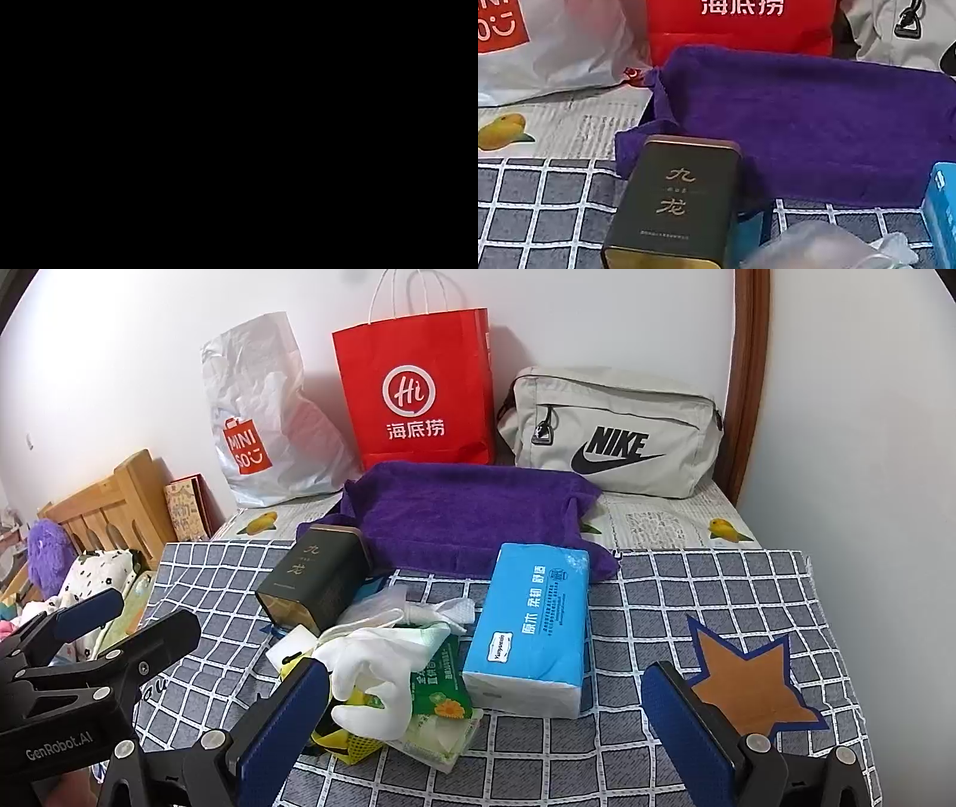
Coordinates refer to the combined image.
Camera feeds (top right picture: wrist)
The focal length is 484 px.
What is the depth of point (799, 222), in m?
0.40
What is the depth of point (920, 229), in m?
0.40
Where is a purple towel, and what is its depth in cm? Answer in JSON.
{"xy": [817, 122], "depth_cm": 51.3}
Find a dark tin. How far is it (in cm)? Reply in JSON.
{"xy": [674, 225], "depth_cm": 30.5}
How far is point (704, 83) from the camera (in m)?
0.56
